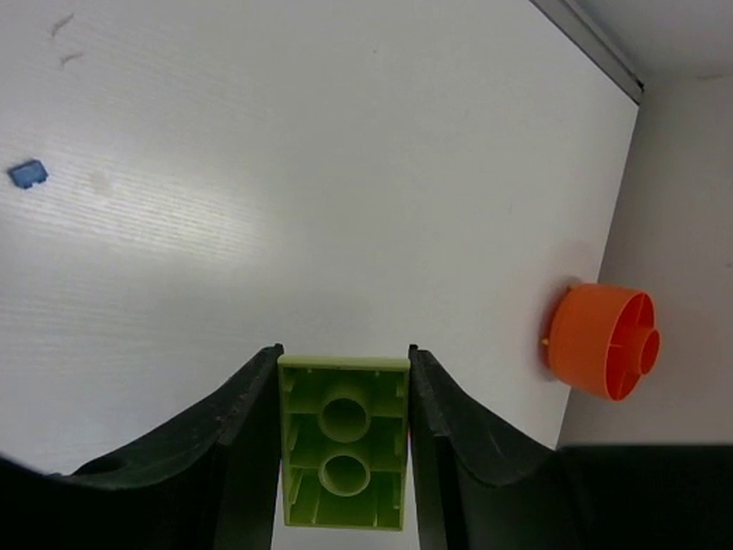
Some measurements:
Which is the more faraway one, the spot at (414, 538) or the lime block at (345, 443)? The spot at (414, 538).
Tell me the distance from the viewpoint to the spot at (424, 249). 54.6 cm.
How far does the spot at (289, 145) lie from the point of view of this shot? 42.0 cm.
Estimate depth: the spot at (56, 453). 34.1 cm.
